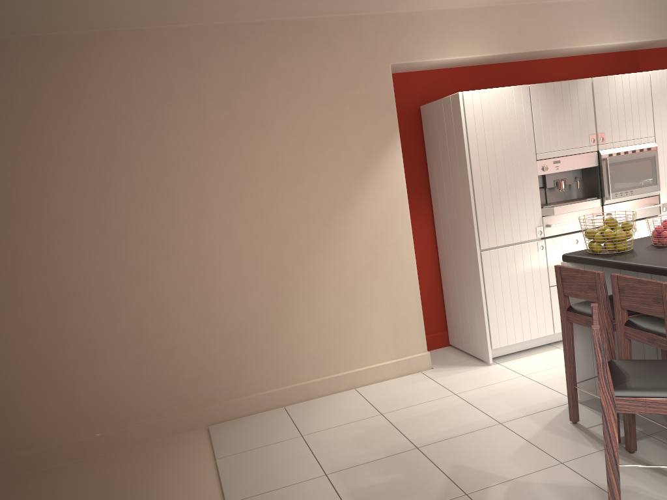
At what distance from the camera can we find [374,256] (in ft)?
15.7

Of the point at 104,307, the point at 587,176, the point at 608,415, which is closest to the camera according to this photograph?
the point at 608,415

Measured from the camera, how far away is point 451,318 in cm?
539

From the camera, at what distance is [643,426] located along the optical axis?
3.50 m

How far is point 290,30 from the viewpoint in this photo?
4.46 m

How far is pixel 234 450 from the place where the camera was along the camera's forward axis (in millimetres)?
3967

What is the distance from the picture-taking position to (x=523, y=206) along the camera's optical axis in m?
4.82

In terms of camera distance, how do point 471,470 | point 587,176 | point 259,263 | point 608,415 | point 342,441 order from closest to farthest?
1. point 608,415
2. point 471,470
3. point 342,441
4. point 259,263
5. point 587,176

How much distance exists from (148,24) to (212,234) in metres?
1.57

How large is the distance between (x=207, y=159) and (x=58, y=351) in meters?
1.76

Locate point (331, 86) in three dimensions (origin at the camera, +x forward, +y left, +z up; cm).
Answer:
(458, 2, 127)

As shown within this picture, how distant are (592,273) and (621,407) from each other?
113 centimetres

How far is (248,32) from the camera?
4.36m

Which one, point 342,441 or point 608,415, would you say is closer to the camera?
point 608,415

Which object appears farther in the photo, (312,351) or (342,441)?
(312,351)

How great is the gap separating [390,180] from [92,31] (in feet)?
8.12

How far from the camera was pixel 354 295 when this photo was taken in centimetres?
477

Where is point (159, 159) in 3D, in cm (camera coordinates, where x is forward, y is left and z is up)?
(425, 128, 64)

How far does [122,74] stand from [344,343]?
8.75ft

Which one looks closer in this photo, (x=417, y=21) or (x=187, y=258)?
(x=187, y=258)

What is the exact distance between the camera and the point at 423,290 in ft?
17.8

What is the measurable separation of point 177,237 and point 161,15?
1.56 meters

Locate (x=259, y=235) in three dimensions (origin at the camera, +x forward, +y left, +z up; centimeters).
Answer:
(451, 58, 9)
